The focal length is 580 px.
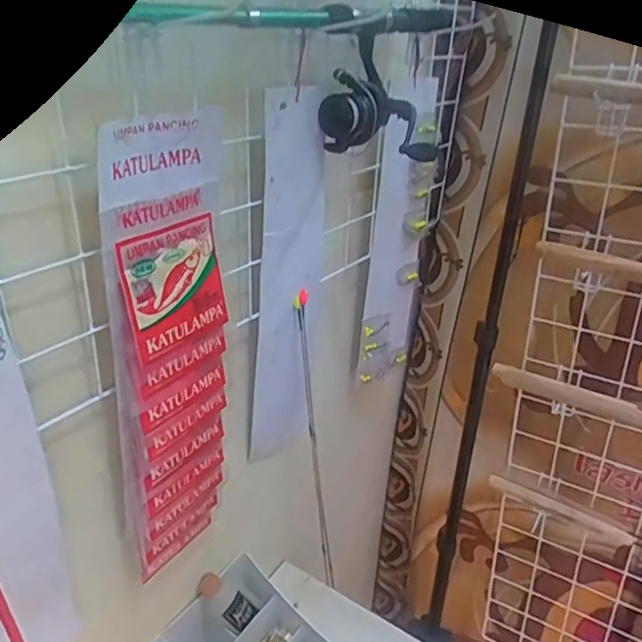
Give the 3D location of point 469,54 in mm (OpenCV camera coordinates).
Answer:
(202, -363, 797)

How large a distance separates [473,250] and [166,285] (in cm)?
54.8

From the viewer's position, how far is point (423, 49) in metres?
0.688

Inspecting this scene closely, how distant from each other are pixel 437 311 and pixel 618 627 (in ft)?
1.780

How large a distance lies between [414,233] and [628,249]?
257 millimetres

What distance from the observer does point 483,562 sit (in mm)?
1097

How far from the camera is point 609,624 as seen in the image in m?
0.879

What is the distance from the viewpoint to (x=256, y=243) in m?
0.566

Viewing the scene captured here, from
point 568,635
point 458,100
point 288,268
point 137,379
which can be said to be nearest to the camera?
point 137,379

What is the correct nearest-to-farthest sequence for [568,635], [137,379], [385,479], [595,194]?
[137,379]
[595,194]
[568,635]
[385,479]

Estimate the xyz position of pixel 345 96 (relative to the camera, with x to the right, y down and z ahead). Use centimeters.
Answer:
(2.4, -21.2, 55.2)

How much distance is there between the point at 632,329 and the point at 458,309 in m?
0.242

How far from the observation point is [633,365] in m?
0.731

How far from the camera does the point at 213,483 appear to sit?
1.968 ft

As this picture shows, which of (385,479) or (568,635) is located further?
(385,479)

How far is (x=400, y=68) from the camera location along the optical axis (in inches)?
26.70

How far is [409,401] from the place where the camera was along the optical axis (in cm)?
104.1

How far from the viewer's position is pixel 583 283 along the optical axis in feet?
2.271

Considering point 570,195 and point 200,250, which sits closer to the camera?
point 200,250

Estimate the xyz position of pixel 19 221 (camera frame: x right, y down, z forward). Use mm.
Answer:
(-210, -69, 407)

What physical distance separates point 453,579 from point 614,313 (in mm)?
670

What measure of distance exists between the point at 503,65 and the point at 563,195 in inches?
7.54

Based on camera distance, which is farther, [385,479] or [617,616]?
[385,479]
